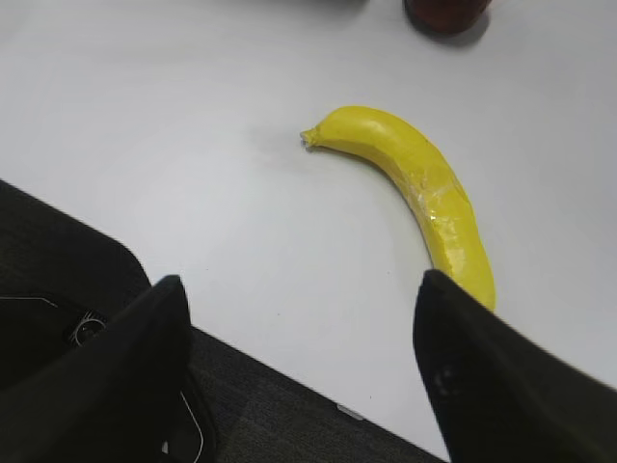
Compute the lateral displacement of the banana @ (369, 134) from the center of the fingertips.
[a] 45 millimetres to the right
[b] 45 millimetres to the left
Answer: [a] 45 millimetres to the right
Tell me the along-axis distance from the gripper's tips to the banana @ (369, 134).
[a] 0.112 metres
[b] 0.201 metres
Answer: [b] 0.201 metres
